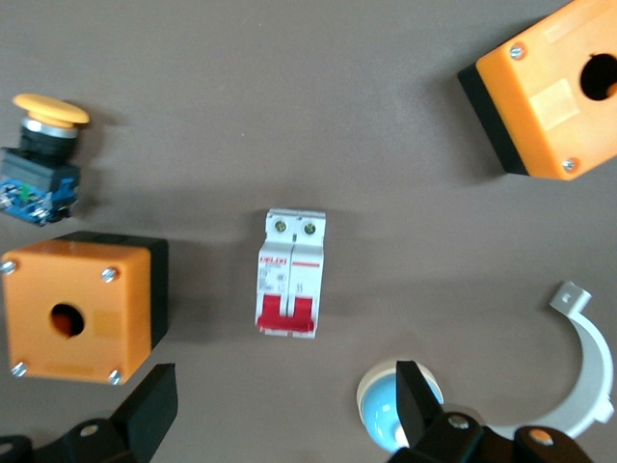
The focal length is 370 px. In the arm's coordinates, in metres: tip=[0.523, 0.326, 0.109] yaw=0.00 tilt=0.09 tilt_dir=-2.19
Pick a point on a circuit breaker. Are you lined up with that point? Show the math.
Circuit breaker: at (288, 274)
Where the gripper would land: (294, 325)
Gap right in the image ≈ -0.003 m
Gap up in the image ≈ 0.028 m
Image right, in the arm's axes = (cos(yaw), sin(yaw)) = (cos(0.00), sin(0.00)) = (1.000, 0.000)
Image up, in the arm's axes = (-sin(yaw), cos(yaw)) = (0.000, 1.000)
Move = gap right · image right + gap up · image up = -0.003 · (1.000, 0.000) + 0.028 · (0.000, 1.000) = (-0.003, 0.028) m
Target = tip + move = (0.523, 0.326) + (-0.003, 0.028) = (0.520, 0.354) m
Length of the move = √((-0.003)² + 0.028²) = 0.028 m
Lined up (within 0.02 m)? 0.028 ≥ 0.02, so no
